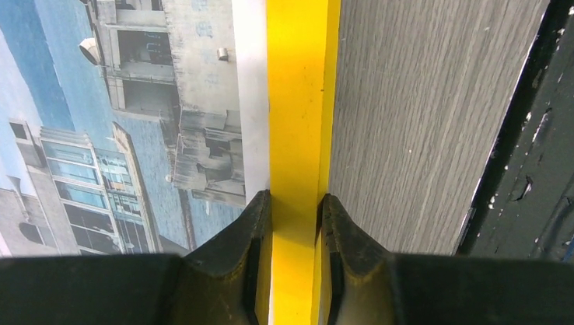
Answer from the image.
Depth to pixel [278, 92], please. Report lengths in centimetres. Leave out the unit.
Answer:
11.7
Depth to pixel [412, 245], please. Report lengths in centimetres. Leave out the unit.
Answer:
23.5
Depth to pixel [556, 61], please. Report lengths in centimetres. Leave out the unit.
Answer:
16.7
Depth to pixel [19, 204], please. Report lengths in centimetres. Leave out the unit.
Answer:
26.4
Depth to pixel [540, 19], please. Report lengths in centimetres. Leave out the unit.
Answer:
16.0
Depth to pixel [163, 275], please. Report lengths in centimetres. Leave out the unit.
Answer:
3.9
